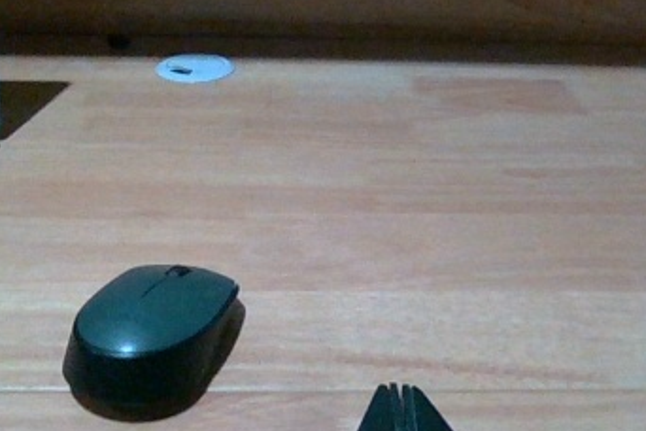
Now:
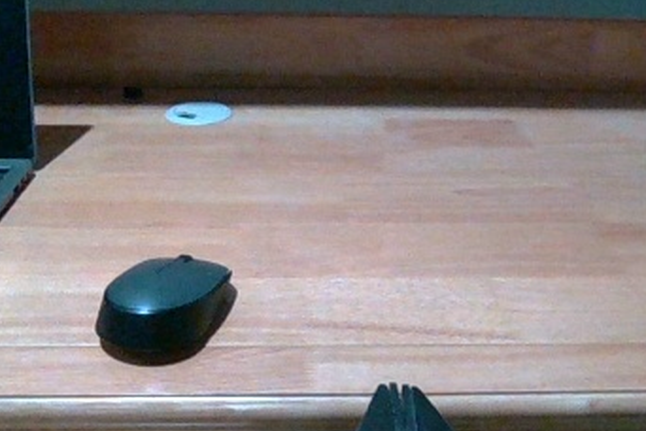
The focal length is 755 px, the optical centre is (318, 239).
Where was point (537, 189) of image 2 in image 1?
[601, 171]
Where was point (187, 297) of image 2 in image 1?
[182, 332]
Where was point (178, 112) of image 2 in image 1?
[171, 66]
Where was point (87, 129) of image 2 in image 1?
[64, 87]
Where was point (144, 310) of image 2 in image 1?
[126, 353]
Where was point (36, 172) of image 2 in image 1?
[0, 143]
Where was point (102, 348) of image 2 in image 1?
[73, 396]
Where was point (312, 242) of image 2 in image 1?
[336, 240]
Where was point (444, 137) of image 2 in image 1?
[484, 101]
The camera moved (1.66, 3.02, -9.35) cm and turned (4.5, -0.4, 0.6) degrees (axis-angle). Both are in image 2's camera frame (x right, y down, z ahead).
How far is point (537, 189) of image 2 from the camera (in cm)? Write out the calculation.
Match in image 1: (601, 171)
Lens distortion: small
With the camera's turn undone = (601, 171) rotated by (-4.5, 0.4, -0.6) degrees = (605, 227)
Disparity in x = 605 − 537 = 68 px
Pixels from centre = 605 − 318 = 287 px
Depth = (focal length × move right − pixels from centre × move ahead) ÷ disparity = (755 × 1.66 − 287 × (-9.35)) ÷ 68 = (1253.3 − (-2683.45)) ÷ 68 = 3936.75 ÷ 68 = 57.9 cm
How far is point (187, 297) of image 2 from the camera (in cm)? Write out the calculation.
Match in image 1: (182, 332)
Lens distortion: small
With the camera's turn undone = (182, 332) rotated by (-4.5, 0.4, -0.6) degrees = (187, 394)
Disparity in y = 394 − 297 = 97 px
Pixels from centre = 394 − 239 = 155 px
Depth = (focal length × move down − pixels from centre × move ahead) ÷ disparity = (755 × 3.02 − 155 × (-9.35)) ÷ 97 = (2280.1 − (-1449.25)) ÷ 97 = 3729.35 ÷ 97 = 38.4 cm
